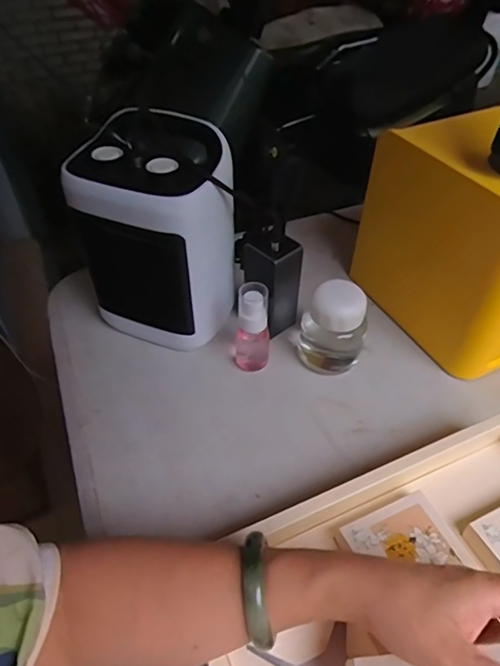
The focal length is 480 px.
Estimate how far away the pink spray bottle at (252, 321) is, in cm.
55.0
